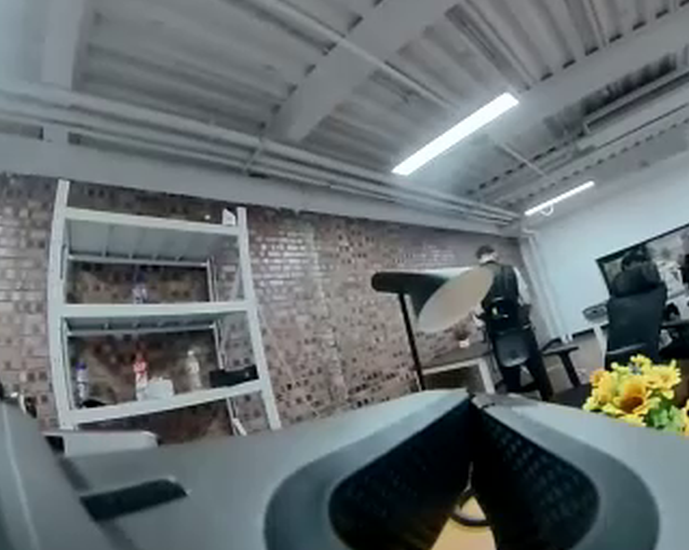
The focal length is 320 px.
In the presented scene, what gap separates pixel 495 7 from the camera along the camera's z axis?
5.299ft

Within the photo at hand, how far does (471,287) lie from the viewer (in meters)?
0.498

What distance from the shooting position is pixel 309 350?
2.710m

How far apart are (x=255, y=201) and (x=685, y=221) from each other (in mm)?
5692

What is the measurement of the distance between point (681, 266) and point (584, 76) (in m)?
3.697

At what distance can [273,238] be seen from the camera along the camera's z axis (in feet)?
9.330

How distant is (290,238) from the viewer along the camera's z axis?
2.944m

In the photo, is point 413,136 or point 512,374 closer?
point 512,374

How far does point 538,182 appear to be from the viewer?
406.5 centimetres

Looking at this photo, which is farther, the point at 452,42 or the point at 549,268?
the point at 549,268

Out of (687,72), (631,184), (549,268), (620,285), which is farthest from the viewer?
(549,268)

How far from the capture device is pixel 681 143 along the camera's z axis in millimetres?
2745

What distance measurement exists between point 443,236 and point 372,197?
133.4cm

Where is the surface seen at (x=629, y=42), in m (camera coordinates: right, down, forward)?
(2.273, -2.039, 1.627)

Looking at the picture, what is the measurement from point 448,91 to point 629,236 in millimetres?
3939

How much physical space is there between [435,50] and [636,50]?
1.833 meters

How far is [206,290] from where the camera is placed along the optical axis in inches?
93.62

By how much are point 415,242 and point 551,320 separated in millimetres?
3187

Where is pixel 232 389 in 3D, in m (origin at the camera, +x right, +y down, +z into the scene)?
(-0.559, 0.547, 1.653)

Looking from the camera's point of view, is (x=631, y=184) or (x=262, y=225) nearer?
(x=262, y=225)

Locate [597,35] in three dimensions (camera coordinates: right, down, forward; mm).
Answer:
(1940, -2036, 1710)

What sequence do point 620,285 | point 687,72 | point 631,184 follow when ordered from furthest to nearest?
1. point 631,184
2. point 687,72
3. point 620,285

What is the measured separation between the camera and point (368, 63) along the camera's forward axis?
1.792m
